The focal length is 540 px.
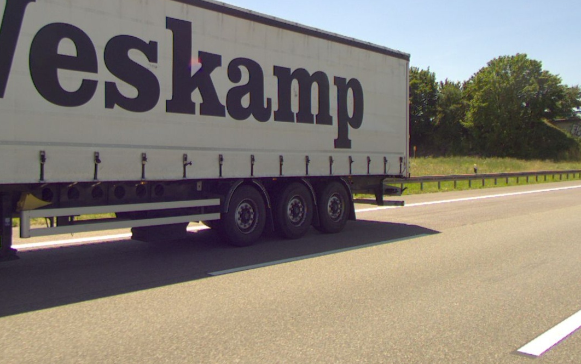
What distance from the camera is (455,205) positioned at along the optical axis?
19.1 meters

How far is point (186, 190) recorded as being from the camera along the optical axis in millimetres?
9051

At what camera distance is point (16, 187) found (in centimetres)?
660

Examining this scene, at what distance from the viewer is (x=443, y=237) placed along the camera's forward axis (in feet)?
36.9

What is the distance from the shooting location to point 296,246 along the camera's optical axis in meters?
9.55

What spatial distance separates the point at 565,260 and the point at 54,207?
745 centimetres

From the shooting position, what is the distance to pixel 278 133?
10.1m

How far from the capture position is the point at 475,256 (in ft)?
29.8

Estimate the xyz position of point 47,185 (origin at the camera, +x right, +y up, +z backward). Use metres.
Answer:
(-3.25, -0.05, -6.88)

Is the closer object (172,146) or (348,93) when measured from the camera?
(172,146)

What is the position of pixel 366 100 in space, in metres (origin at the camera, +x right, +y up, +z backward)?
(1.62, 1.74, -12.39)

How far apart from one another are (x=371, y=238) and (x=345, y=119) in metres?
2.52

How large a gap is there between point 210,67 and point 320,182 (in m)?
4.27

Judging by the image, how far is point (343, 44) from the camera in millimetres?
11607

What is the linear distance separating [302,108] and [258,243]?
2.67 m

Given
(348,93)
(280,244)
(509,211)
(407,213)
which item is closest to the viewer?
(280,244)

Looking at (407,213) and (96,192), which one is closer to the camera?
(96,192)

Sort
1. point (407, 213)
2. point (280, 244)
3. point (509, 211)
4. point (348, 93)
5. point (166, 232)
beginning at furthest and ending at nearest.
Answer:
point (509, 211) > point (407, 213) > point (348, 93) > point (280, 244) > point (166, 232)

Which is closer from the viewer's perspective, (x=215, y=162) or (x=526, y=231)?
(x=215, y=162)

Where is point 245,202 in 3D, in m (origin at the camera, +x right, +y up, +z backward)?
(-0.79, -0.34, -9.50)

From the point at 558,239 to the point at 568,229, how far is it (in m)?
1.74

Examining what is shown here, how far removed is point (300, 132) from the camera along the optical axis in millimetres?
10558

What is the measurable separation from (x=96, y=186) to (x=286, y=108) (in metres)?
4.07
